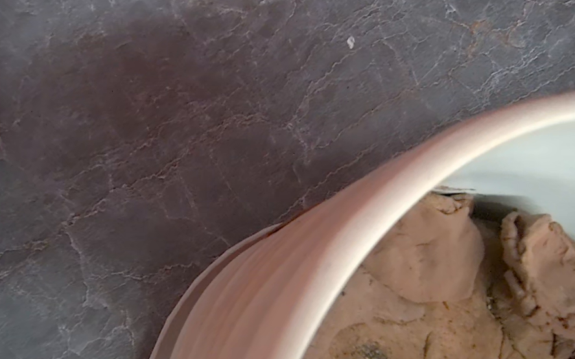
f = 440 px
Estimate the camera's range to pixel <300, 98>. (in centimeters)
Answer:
29.2 cm.
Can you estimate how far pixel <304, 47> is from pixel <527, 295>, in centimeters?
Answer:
19.3 cm.
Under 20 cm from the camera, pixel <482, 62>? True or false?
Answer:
False.
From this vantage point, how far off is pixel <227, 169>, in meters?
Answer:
0.263 m.
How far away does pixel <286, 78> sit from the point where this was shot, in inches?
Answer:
11.5 in.
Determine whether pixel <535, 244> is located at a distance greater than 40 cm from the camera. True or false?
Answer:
False.
